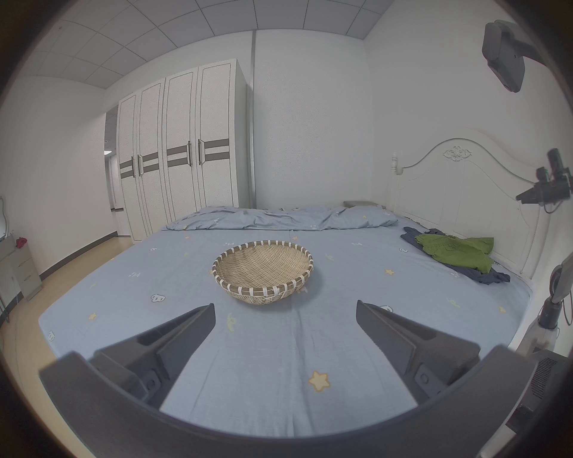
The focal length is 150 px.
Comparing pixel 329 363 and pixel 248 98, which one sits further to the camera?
pixel 248 98

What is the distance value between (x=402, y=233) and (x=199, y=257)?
43.12 inches

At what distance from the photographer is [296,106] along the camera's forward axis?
1574 mm

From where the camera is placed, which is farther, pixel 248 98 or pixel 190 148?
pixel 248 98

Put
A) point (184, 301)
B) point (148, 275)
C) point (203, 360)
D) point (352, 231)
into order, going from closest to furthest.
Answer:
point (203, 360) < point (184, 301) < point (148, 275) < point (352, 231)

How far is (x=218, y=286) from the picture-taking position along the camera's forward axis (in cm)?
42.5

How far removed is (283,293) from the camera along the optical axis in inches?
12.95

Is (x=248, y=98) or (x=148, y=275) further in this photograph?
(x=248, y=98)

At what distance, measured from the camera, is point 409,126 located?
100.2 cm

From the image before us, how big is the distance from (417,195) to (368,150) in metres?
1.043

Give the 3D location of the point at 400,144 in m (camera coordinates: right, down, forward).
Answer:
(1.106, -0.823, 1.174)

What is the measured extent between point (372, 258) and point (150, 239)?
1.202 metres

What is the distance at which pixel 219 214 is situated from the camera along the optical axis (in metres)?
1.035

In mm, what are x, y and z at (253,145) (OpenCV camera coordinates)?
(-400, -1009, 1695)

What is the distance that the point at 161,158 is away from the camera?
4.014ft

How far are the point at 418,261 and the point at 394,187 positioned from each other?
3.682 feet

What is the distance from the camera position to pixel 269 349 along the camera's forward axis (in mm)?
249

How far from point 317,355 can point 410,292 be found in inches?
13.37

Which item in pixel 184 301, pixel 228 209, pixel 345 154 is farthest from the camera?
pixel 345 154

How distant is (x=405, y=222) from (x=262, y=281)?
115.4 centimetres

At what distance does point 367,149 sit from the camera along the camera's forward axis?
5.748ft

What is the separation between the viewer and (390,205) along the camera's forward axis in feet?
4.648

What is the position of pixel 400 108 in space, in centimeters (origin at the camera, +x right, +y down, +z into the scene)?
(111.3, -117.5, 104.4)
